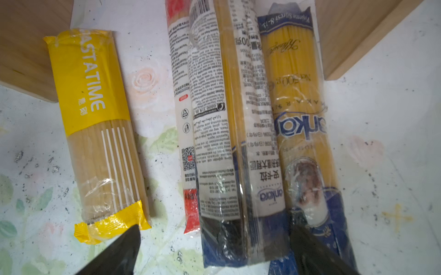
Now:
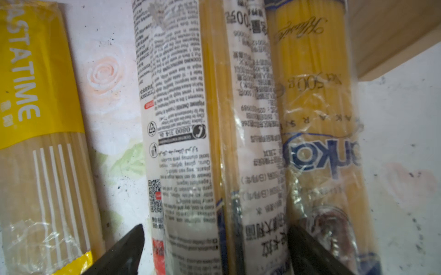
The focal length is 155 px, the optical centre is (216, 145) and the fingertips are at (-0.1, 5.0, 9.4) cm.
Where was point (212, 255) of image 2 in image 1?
[230, 178]
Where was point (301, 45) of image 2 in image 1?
[284, 56]
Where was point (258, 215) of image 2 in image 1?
[257, 156]
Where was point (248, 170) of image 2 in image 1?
[250, 129]
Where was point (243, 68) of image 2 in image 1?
[246, 70]
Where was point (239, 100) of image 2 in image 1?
[244, 88]
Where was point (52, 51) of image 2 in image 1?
[110, 64]
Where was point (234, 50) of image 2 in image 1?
[240, 60]
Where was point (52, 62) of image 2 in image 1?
[110, 72]
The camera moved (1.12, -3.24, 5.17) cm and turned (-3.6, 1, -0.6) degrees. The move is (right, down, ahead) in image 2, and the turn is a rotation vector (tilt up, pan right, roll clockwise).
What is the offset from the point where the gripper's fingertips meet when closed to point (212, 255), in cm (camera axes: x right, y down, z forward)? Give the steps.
Same point in image 1: (230, 178)
Lens distortion: small
Corrected for the turn = (230, 178) rotated by (3.6, -1, 0.6) degrees = (227, 168)
Disparity in y = 168 - 255 = -87 px
Pixels from centre = 168 - 145 = 23 px
Depth = (focal length × move down - pixels from centre × move ahead) / disparity = (155 × (-3.24) - 23 × 5.17) / (-87) = (-502.2 - 118.91) / (-87) = -621.11 / (-87) = 7.1 cm
Right of the camera ≈ -0.2 cm
Down from the camera ≈ 4.8 cm
From the fingertips = (right, down, depth) - fingertips = (-0.2, 4.8, 7.1) - (-0.1, 5.0, 9.4) = (-0.1, -0.2, -2.3) cm
Between the fingers? maybe
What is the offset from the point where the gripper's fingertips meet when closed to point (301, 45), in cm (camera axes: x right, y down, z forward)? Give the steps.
Same point in image 1: (284, 56)
Lens distortion: small, but non-square pixels can throw off triangulation
Depth by eye ≈ 10.5 cm
Right of the camera ≈ 5.8 cm
Down from the camera ≈ -6.4 cm
From the fingertips = (right, down, depth) - fingertips = (5.8, -6.4, 10.5) - (-0.1, 5.0, 9.4) = (5.9, -11.4, 1.1) cm
Between the fingers? no
